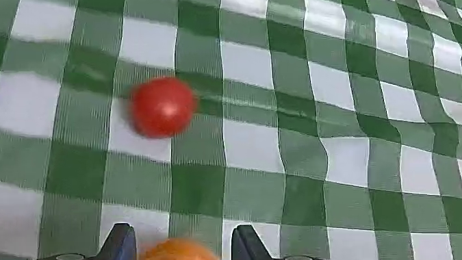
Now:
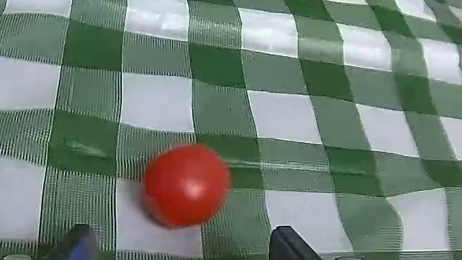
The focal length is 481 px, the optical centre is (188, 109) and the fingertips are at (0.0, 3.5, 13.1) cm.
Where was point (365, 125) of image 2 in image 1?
[312, 79]
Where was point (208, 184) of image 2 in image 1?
[180, 108]
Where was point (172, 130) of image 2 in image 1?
[157, 65]
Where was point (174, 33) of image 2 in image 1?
out of view
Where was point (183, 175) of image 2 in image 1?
[162, 99]
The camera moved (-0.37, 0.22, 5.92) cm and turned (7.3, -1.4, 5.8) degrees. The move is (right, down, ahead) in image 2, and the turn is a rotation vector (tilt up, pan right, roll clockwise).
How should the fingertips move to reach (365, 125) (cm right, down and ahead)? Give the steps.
Match in image 1: (312, 79)
Lens distortion: too large to triangulate
Depth ~ 21.1 cm
Right of the camera ~ 8.2 cm
Down from the camera ~ 0.8 cm
Offset = (right, down, depth) - fingertips = (8.2, 0.8, 21.1) - (0.0, 3.5, 13.1) = (8.2, -2.7, 8.0) cm
Would the fingertips close on that exact spot? no
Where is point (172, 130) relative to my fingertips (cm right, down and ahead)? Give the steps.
Match in image 1: (157, 65)
Lens distortion: small
Corrected for the turn = (157, 65) rotated by (-7.3, 1.4, -5.8) degrees = (168, 129)
Disparity in x = 168 - 172 = -4 px, too small to triangulate
Depth ~ 18.5 cm
Right of the camera = (x - centre x) * depth / focal length = (172 - 188) * 18.5 / 481 = -0.6 cm
Down from the camera = (y - centre y) * depth / focal length = (130 - 109) * 18.5 / 481 = 0.8 cm
Offset = (right, down, depth) - fingertips = (-0.6, 0.8, 18.5) - (0.0, 3.5, 13.1) = (-0.6, -2.7, 5.4) cm
Would the fingertips close on that exact spot? no
